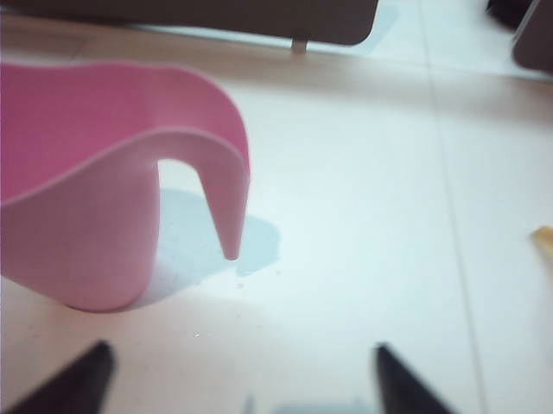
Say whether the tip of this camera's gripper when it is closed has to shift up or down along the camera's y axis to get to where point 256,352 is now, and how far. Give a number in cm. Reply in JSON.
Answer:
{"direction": "down", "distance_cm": 8.6}

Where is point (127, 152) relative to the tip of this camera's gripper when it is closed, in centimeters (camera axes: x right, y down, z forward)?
(-6.4, -6.3, 9.1)

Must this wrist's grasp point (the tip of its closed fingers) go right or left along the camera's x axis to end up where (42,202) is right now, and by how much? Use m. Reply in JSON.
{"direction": "left", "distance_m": 0.100}

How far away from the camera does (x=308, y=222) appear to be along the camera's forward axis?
414mm

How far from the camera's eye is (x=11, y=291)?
35.0cm

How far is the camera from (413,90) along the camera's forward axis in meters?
0.57

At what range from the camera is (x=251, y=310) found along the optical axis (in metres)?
0.35

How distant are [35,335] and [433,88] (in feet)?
1.85

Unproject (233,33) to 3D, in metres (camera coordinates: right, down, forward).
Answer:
(-0.072, -0.263, 0.599)

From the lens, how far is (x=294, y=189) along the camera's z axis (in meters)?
0.44

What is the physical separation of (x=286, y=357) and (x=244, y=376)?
37mm

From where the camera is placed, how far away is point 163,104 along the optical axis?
25.1cm

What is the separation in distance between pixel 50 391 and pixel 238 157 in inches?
6.10

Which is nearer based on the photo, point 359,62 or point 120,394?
point 120,394

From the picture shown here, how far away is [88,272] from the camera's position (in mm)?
260

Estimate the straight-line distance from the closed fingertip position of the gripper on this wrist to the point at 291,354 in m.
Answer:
0.25

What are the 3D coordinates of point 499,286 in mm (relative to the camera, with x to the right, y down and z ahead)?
(210, 78, 380)

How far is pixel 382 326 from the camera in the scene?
1.144ft

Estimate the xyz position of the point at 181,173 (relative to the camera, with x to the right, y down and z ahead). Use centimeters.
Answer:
(-11.4, -3.7, 44.8)

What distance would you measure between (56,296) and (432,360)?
30.1 centimetres

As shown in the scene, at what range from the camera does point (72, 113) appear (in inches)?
10.43

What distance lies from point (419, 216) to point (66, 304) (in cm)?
34.7

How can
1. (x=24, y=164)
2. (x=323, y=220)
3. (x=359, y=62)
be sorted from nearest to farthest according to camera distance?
(x=24, y=164) → (x=323, y=220) → (x=359, y=62)

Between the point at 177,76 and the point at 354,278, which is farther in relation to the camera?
the point at 354,278

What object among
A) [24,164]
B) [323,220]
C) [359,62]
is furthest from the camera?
[359,62]

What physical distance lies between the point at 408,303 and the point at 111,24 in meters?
0.60

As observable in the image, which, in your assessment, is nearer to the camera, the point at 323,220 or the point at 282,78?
the point at 323,220
